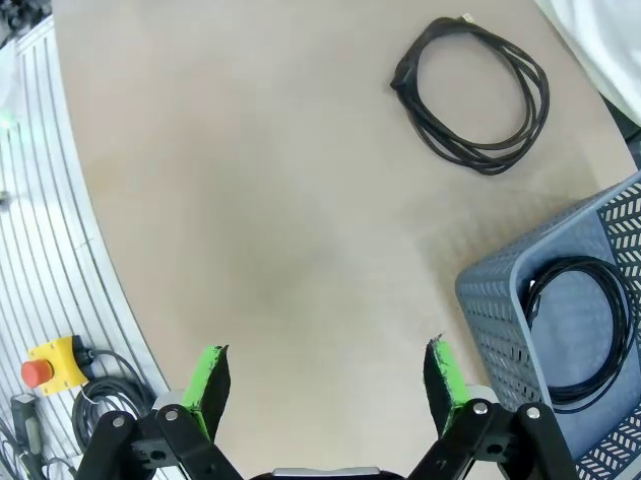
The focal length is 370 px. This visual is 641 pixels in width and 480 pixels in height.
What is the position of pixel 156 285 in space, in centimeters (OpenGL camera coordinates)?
(-15.4, -4.3, -32.2)

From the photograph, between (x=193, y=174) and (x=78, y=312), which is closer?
(x=193, y=174)

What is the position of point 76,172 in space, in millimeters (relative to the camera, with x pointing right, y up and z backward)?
(-371, 105, -468)

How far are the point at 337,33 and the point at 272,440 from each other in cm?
41.4

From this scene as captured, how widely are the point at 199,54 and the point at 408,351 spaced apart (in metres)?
0.367

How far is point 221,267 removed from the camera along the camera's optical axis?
1.062 ft

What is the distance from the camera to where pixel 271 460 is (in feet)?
1.004

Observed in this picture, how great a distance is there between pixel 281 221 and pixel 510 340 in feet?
0.699

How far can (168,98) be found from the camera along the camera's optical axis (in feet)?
1.115

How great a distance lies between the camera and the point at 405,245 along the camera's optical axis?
326 millimetres

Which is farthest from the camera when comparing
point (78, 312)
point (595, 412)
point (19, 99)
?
point (19, 99)

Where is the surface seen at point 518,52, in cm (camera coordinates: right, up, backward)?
(21.1, 20.2, -31.7)

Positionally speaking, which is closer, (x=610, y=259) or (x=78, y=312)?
(x=610, y=259)

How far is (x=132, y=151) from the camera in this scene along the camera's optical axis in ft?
1.098

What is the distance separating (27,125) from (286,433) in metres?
0.647

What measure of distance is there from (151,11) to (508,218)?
1.530 feet

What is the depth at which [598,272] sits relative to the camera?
1.021ft

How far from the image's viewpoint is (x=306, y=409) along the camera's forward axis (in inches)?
12.27

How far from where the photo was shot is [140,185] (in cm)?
33.1

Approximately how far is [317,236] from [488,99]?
0.756 feet

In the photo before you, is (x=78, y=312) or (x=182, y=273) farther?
(x=78, y=312)

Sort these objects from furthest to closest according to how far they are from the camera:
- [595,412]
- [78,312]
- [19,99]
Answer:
[19,99] > [78,312] > [595,412]

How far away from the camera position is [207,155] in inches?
13.14
